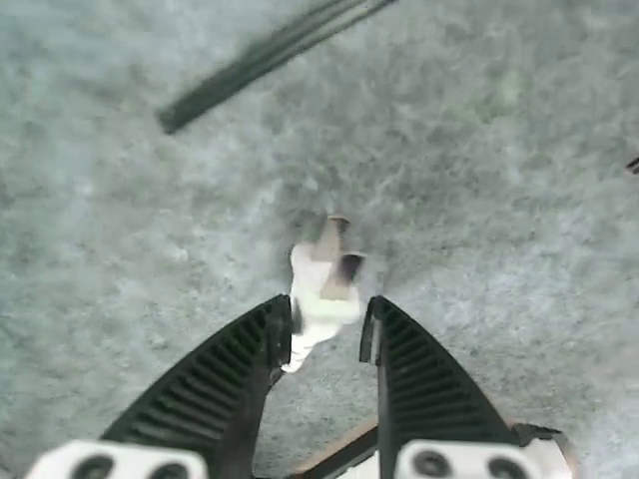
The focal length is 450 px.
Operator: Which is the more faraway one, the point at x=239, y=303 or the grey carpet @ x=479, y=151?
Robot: point at x=239, y=303
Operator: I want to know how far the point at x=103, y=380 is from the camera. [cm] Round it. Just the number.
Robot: 15
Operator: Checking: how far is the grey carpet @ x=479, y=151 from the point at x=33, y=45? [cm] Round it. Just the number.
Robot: 10
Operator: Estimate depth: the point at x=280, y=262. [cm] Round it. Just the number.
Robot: 12
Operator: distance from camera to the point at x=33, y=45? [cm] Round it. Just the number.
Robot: 9
